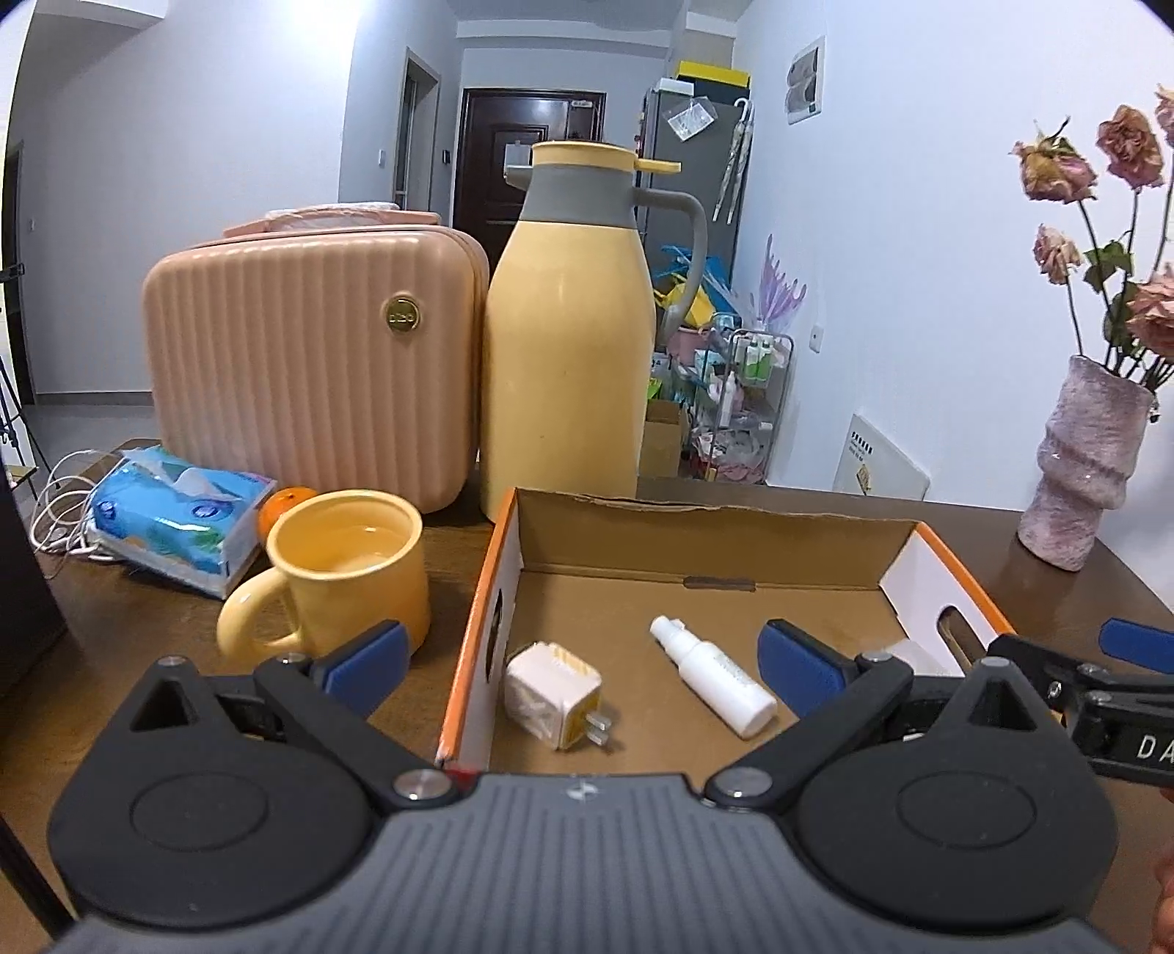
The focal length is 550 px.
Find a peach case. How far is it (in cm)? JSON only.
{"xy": [283, 372], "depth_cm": 37.6}
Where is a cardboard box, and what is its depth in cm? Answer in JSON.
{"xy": [580, 574], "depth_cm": 40.8}
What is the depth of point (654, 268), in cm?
267.6
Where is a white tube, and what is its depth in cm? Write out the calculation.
Location: (711, 674)
Endpoints: (693, 689), (726, 654)
Size in the image = sqrt((726 - 693)**2 + (689 - 654)**2) = 48 px
Physical size ~ 2.8 cm
Distance from the camera = focal length * physical size / size in the image = 550 * 2.8 / 48 = 32.1 cm
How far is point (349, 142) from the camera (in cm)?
209.5
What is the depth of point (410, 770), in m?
0.062
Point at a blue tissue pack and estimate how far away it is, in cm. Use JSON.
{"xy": [185, 521], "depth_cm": 31.0}
